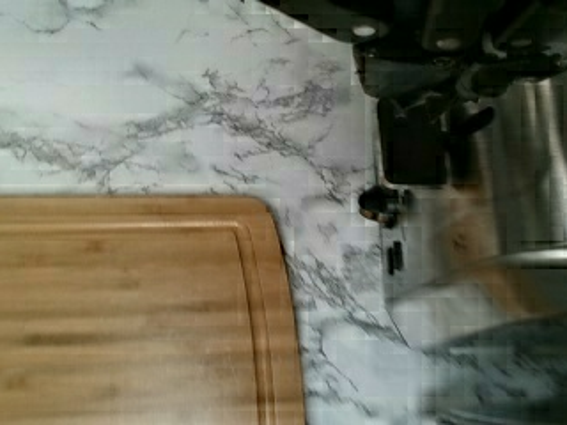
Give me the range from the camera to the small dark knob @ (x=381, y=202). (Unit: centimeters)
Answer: 30.2 cm
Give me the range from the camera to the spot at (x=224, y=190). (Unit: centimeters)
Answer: 36.6 cm
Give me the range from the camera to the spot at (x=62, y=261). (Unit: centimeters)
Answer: 33.0 cm
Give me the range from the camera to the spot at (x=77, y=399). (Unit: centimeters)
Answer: 30.9 cm
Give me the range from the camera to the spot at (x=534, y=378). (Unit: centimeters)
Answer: 34.3 cm
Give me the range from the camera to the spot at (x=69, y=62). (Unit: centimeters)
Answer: 38.5 cm
